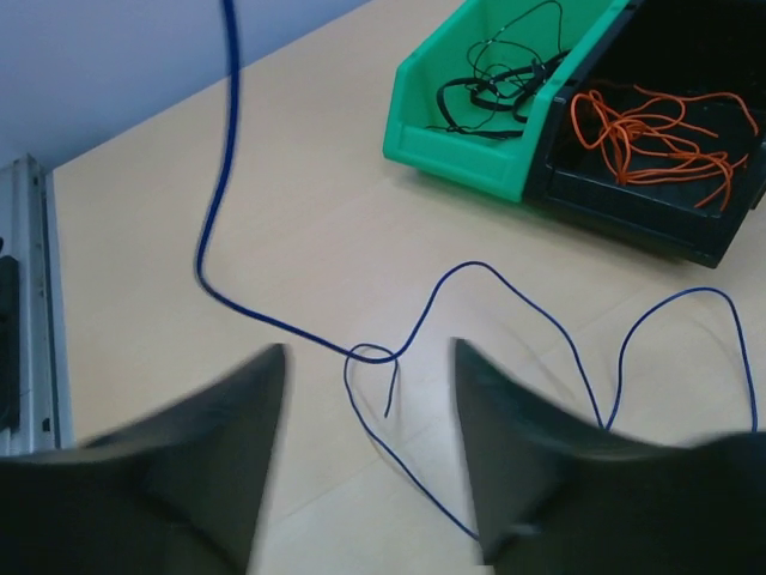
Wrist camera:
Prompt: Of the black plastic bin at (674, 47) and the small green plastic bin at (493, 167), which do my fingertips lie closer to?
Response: the small green plastic bin

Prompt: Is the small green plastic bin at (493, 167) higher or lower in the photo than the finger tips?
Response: higher

